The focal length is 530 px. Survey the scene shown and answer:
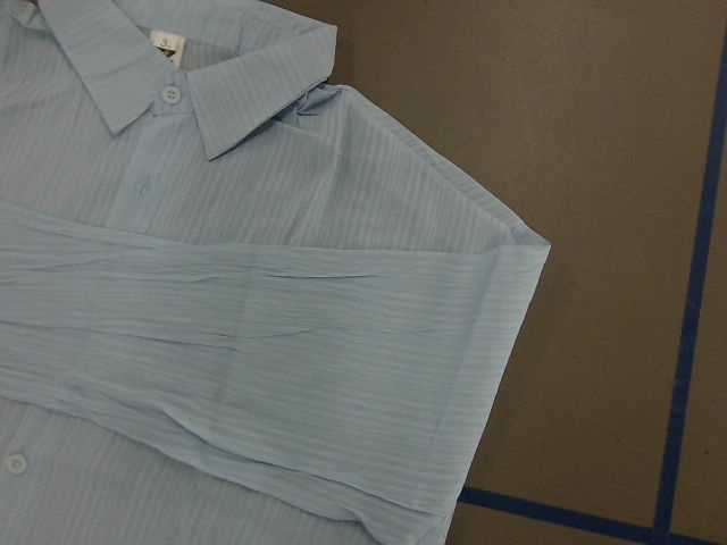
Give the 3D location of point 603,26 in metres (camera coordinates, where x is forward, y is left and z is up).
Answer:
(0.370, -0.169, 0.173)

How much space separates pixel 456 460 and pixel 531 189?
0.597 feet

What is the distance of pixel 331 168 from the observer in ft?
1.153

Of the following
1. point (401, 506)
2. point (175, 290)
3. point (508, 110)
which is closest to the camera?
point (401, 506)

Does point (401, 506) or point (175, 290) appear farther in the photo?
point (175, 290)

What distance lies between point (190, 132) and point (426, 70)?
168mm

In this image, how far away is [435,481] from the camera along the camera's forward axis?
12.30 inches

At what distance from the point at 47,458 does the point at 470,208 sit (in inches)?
12.17

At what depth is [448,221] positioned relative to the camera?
347mm

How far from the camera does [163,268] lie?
341mm

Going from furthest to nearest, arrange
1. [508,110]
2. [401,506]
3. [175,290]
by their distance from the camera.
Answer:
[508,110] > [175,290] > [401,506]

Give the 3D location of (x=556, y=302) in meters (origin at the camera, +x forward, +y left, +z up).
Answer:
(0.341, -0.124, -0.021)

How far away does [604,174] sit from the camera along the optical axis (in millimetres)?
354

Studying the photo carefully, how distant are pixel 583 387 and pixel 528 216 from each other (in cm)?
11.6

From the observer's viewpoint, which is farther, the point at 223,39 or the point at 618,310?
the point at 223,39

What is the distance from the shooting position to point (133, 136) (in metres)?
0.355

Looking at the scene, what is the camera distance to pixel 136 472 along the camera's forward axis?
1.044 feet

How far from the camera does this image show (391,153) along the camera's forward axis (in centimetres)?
35.4

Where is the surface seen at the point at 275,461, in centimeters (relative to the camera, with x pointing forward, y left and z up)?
(31.9, 5.4, -11.6)

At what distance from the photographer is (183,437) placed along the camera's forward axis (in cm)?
32.1

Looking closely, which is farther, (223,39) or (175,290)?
(223,39)

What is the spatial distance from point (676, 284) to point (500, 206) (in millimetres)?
125

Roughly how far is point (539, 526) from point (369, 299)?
0.173m
